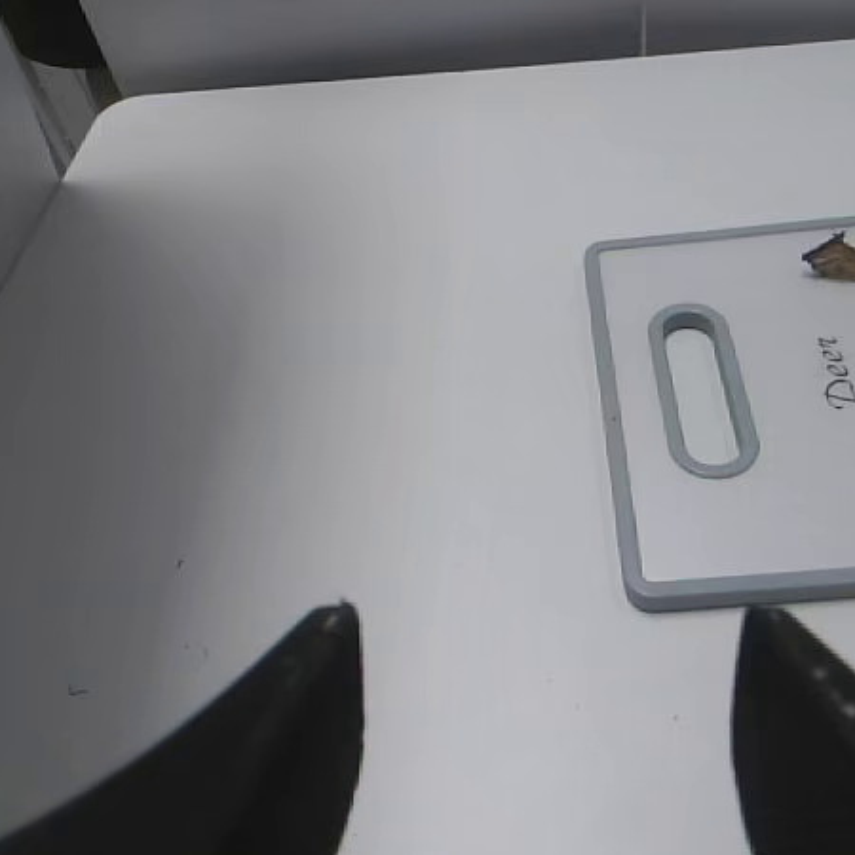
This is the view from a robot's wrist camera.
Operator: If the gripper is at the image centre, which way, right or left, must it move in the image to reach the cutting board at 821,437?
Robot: Right.
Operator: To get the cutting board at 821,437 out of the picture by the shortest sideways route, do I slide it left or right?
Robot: Right.
